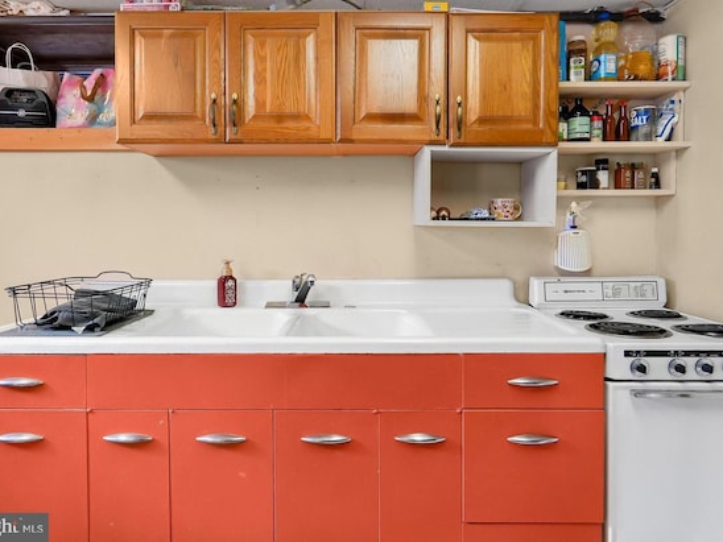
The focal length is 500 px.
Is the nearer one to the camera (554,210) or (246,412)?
(246,412)

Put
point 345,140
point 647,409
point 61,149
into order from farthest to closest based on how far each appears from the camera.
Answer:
point 61,149
point 345,140
point 647,409

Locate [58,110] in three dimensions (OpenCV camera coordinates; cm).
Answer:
(-129, -69, 219)

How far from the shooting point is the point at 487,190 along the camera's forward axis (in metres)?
2.21

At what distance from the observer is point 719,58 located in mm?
1767

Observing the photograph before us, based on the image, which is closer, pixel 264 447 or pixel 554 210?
pixel 264 447

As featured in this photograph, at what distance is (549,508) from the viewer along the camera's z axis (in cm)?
150

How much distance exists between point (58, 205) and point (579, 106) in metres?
2.28

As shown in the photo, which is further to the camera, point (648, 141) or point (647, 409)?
point (648, 141)

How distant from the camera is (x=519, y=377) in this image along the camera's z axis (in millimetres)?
1501

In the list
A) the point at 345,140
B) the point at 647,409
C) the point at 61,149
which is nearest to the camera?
the point at 647,409

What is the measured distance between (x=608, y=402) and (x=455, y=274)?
2.98ft

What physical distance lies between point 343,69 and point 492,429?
4.44ft

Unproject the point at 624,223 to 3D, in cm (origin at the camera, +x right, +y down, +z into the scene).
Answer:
(119, -21, 221)

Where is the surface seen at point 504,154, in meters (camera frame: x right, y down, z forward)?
(0.58, -0.47, 1.98)

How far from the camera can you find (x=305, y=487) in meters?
1.52

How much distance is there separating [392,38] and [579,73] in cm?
80

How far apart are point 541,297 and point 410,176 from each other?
776 mm

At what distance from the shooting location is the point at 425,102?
73.0 inches

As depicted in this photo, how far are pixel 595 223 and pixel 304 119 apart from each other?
136 centimetres

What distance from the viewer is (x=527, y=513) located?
4.93 ft

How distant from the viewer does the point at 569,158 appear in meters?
2.19

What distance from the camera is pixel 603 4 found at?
6.87 feet
